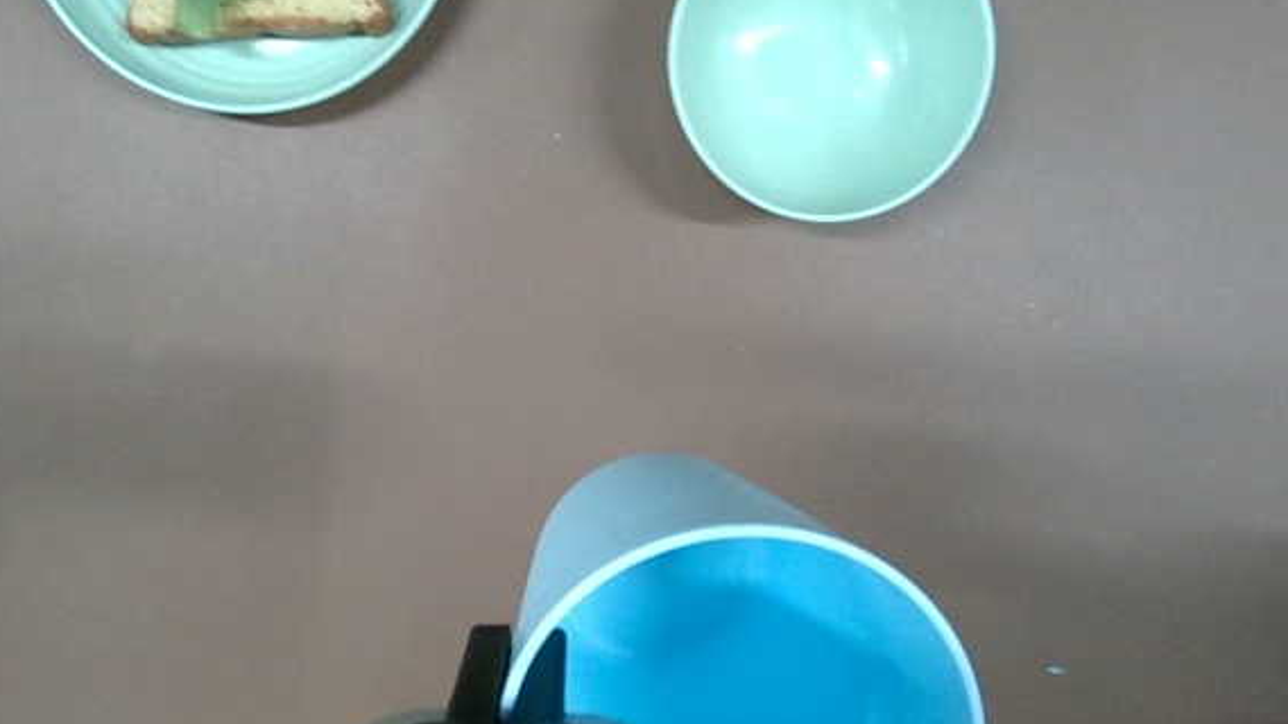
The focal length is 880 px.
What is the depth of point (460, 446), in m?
0.440
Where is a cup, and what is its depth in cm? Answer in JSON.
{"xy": [727, 623], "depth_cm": 21.5}
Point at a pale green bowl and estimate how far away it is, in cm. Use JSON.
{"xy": [831, 35], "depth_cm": 40.0}
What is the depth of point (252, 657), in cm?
45.6
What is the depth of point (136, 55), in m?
0.397
